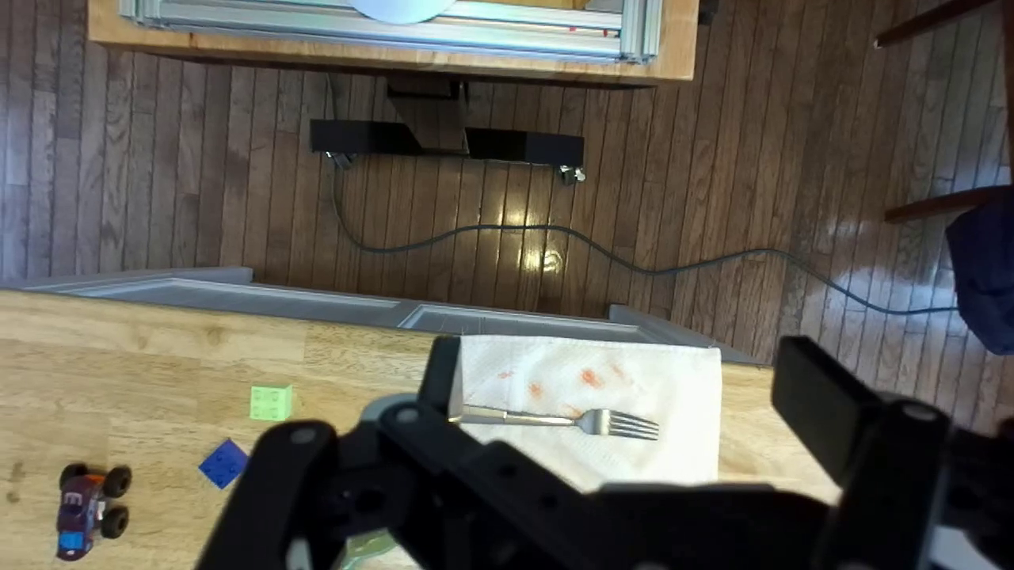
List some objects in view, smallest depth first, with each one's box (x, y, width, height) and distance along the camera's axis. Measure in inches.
1. blue toy block: [199, 439, 49, 49]; 22.0 in
2. silver fork: [450, 405, 209, 35]; 22.2 in
3. green toy block: [250, 385, 42, 36]; 22.2 in
4. white paper napkin: [460, 336, 262, 156]; 22.5 in

